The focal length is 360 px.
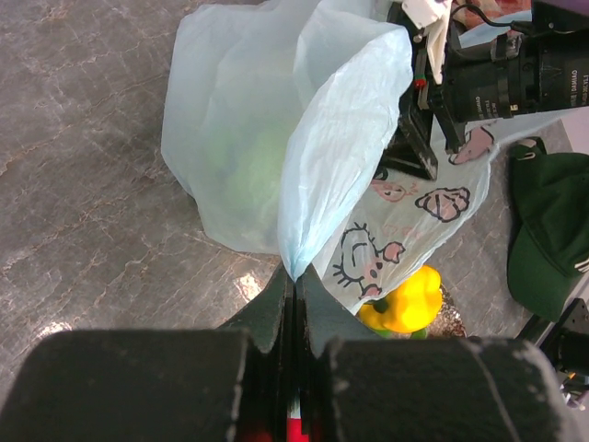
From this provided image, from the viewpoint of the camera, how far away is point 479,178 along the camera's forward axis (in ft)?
0.98

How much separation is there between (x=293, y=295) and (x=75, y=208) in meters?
0.25

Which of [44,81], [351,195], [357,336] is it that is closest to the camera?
[357,336]

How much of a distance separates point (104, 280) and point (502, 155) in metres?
0.56

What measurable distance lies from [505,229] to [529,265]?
2.39 inches

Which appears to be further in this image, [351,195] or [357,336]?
[351,195]

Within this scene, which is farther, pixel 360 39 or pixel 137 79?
pixel 137 79

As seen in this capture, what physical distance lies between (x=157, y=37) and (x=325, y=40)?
215 millimetres

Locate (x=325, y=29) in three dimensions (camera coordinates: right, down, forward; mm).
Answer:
(13, -95, 177)

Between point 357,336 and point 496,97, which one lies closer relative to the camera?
point 357,336

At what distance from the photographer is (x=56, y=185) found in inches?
10.88

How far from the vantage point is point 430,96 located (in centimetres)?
25.7

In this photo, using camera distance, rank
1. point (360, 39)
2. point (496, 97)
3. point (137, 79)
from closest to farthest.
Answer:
point (360, 39) < point (496, 97) < point (137, 79)

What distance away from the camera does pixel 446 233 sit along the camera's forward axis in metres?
0.28

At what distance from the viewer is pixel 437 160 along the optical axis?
31.9cm

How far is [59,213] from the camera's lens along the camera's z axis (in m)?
0.28

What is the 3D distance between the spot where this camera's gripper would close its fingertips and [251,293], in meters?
0.21

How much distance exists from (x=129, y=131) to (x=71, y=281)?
0.427ft

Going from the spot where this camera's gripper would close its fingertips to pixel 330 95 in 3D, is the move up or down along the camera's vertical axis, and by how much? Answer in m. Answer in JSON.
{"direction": "up", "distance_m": 0.069}

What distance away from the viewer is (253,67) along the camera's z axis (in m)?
0.19

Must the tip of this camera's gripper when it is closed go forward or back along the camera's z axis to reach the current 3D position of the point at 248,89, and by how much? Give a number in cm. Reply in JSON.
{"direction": "forward", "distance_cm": 4.5}

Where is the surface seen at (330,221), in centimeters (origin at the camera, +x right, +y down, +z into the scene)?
(1.1, 0.0, 13.0)

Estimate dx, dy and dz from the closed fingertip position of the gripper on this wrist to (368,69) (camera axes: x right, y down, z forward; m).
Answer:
(0.031, -0.084, 0.005)

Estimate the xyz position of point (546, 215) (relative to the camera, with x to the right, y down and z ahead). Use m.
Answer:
(0.350, -0.009, 0.506)

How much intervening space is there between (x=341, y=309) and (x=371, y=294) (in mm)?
157

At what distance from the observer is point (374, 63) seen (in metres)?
0.16

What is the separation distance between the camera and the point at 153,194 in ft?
1.01
